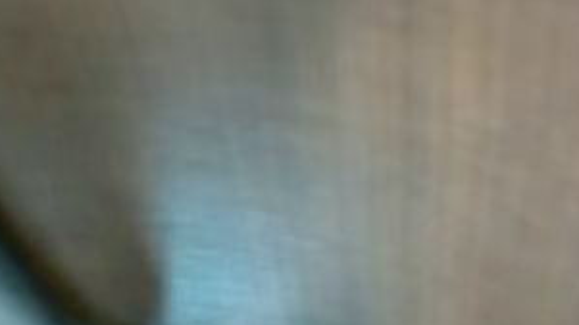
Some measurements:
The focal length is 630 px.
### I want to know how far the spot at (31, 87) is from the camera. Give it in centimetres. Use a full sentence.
The spot at (31, 87) has a depth from the camera of 7.1 cm.

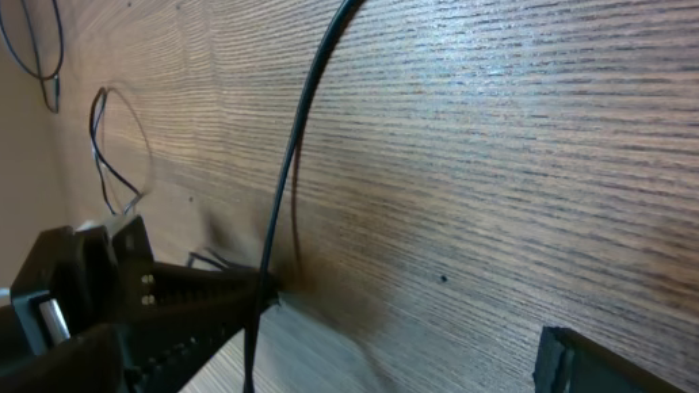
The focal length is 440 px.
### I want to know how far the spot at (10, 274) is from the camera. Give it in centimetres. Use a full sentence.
The spot at (10, 274) has a depth from the camera of 73.1 cm.

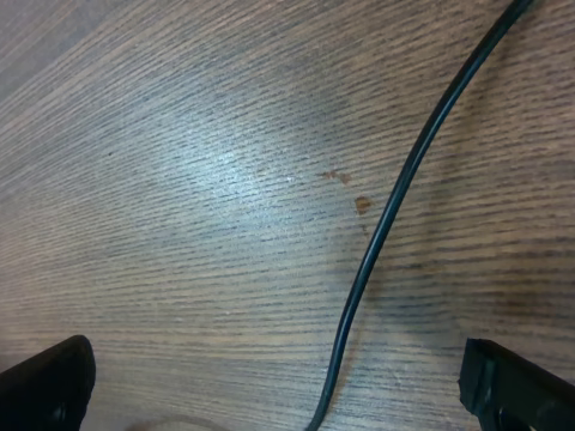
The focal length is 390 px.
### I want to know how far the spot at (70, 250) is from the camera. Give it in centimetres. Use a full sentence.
The spot at (70, 250) has a depth from the camera of 21.1 cm.

